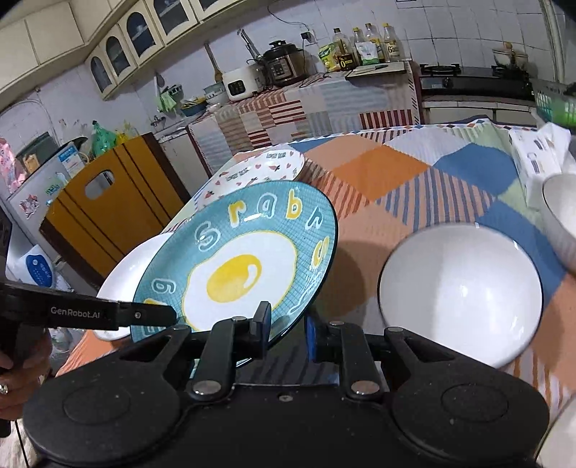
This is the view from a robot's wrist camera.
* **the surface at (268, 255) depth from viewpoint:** 0.207 m
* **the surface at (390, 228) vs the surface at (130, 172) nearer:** The surface at (390, 228)
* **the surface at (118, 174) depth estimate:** 0.592 m
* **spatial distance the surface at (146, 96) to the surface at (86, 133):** 0.635 m
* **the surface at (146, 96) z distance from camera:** 1.896 m
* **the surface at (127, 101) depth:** 1.904 m
